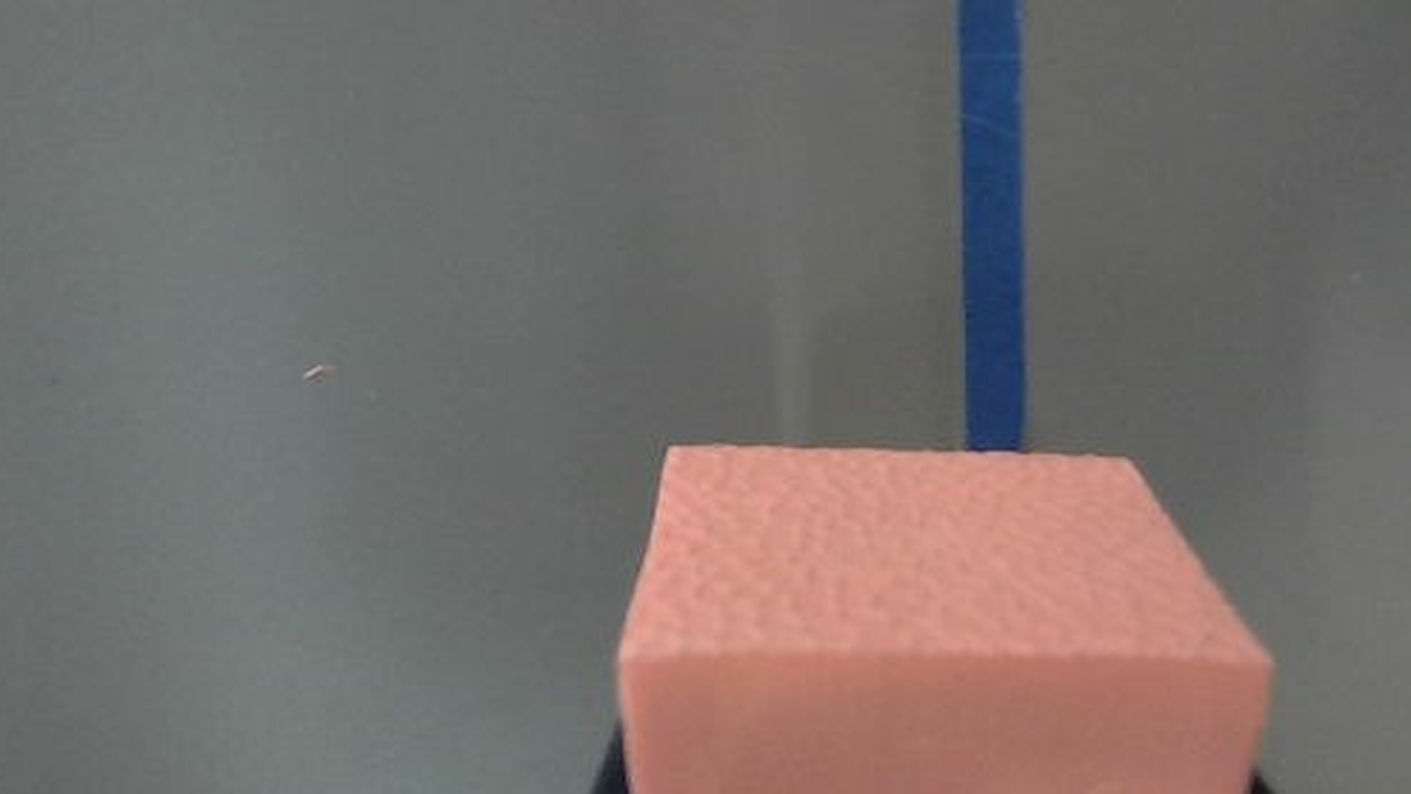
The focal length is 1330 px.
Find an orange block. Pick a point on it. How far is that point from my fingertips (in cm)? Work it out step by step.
Where the fingertips would meet: pixel (909, 757), depth ≈ 16.0 cm
Orange block: pixel (949, 695), depth ≈ 11.4 cm
Forward = object depth - fingertip depth = 11.4 - 16.0 = -4.6 cm
Right of the fingertips ≈ 0.0 cm
Down from the fingertips ≈ -2.2 cm
Distance = √(forward² + right² + down²) = √((-4.6)² + 0.0² + (-2.2)²) = 5.1 cm
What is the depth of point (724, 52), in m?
0.211
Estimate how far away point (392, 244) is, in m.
0.216
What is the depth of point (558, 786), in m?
0.227
